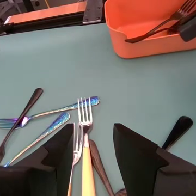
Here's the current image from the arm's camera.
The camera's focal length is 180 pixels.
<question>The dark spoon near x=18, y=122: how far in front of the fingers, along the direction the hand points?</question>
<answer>about 0.203 m</answer>
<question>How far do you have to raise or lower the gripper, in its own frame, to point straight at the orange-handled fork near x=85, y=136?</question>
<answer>0.099 m down</answer>
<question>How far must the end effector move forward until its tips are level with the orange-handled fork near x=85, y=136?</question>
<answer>about 0.153 m</answer>
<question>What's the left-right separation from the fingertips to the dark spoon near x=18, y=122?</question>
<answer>0.122 m left</answer>
